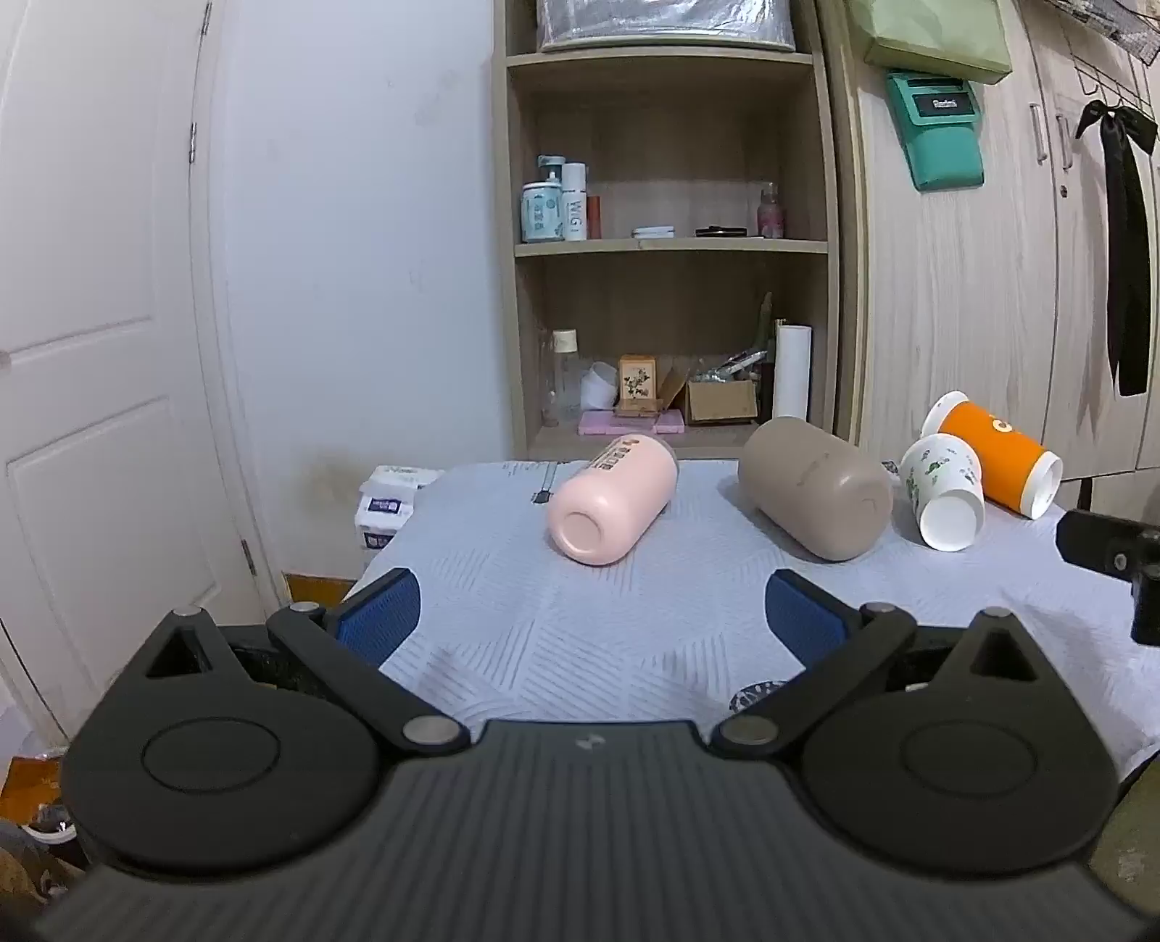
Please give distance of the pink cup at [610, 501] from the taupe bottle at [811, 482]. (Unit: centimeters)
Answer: About 12.8 cm.
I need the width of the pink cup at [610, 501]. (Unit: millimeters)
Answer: About 56 mm.
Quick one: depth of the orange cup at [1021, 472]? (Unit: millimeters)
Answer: About 346 mm.
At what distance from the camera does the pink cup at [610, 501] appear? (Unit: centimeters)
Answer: About 32.7 cm.
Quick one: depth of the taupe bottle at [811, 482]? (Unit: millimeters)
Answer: About 319 mm.
